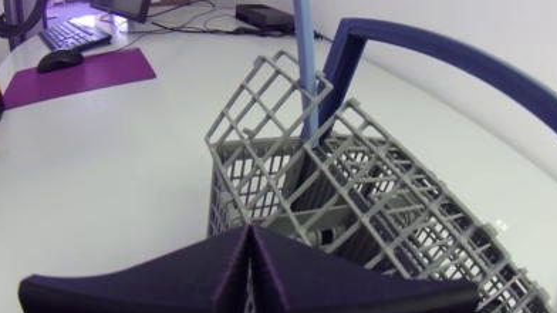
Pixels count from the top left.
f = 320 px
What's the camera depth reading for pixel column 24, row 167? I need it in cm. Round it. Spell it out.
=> thirty-four centimetres
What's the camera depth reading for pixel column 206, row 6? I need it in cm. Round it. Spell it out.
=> one hundred thirty-five centimetres
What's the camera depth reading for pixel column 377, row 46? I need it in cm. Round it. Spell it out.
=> eighty-one centimetres
